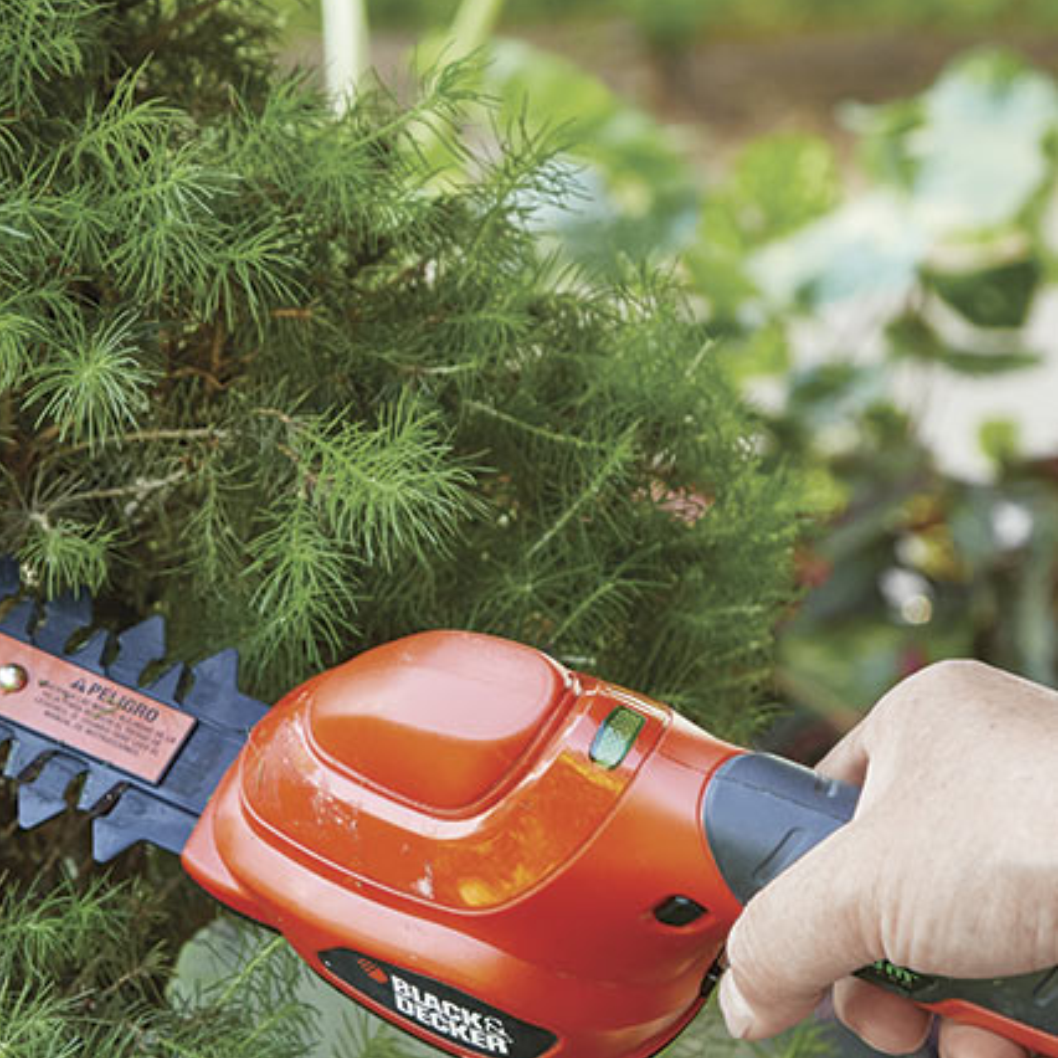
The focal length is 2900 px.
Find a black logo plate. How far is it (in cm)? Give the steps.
Pixel: (438, 1009)
Endpoints: (319, 954), (542, 1051)
Size in the image = √((542 - 319)² + (1051 - 954)²) = 243 px
Physical size ≈ 5.7 cm
Depth = focal length × physical size / size in the image = 2900 × 5.7 / 243 = 68.0 cm
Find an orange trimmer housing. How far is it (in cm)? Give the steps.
Pixel: (483, 850)
Endpoints: (239, 756), (721, 949)
Size in the image = √((721 - 239)² + (949 - 756)²) = 519 px
Physical size ≈ 11.9 cm
Depth = focal length × physical size / size in the image = 2900 × 11.9 / 519 = 66.5 cm
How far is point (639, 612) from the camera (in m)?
0.78
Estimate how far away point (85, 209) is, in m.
0.68
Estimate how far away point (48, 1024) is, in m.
0.68
